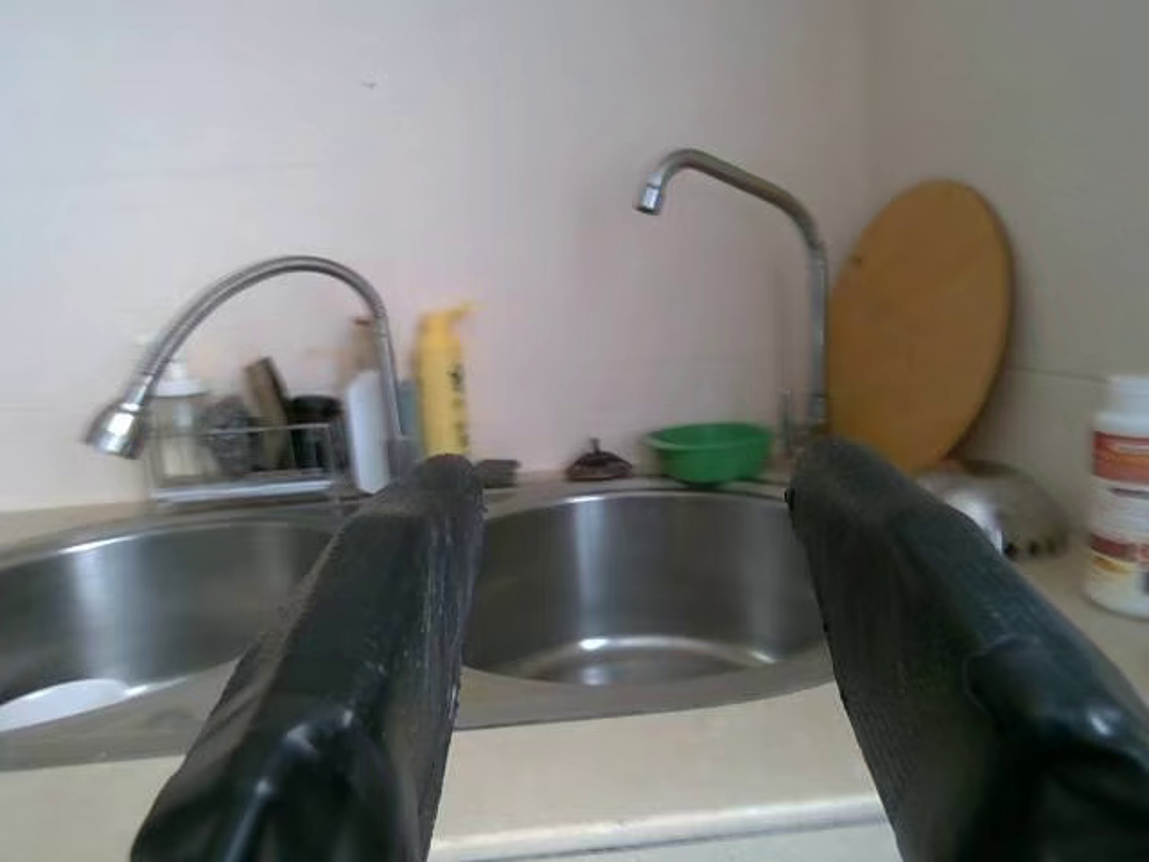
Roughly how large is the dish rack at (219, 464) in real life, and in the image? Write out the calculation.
True size ≈ 22.0 cm
Edges: (148, 466), (347, 461)
Size in the image = √((347 - 148)² + (466 - 461)²) = 199 px
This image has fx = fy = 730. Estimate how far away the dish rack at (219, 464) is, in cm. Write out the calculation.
Distance from the camera = focal length × true size / size in the image = 730 × 22.0 / 199 = 80.7 cm
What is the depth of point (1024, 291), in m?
0.561
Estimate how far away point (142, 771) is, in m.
0.324
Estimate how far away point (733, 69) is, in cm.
82.6
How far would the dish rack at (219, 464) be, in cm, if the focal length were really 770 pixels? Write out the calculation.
Distance from the camera = focal length × true size / size in the image = 770 × 22.0 / 199 = 85.1 cm
